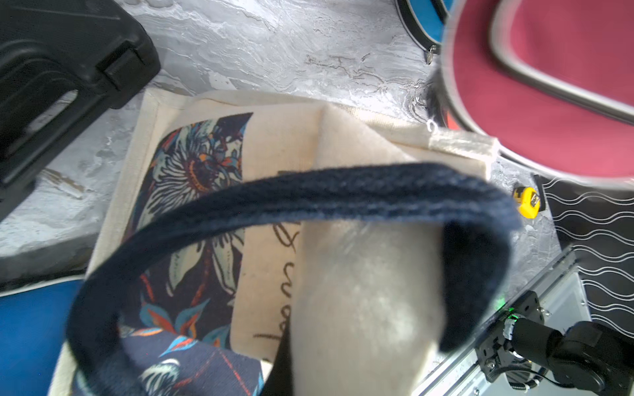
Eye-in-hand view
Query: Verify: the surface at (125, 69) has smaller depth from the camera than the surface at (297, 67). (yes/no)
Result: Yes.
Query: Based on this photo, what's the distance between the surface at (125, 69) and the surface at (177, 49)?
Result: Around 3.3 inches.
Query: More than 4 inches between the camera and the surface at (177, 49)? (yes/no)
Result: Yes.
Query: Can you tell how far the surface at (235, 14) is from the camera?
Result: Approximately 11.6 inches.
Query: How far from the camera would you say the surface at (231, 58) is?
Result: Maybe 11.3 inches.
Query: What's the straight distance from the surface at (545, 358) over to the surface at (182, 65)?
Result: My estimate is 27.0 inches.
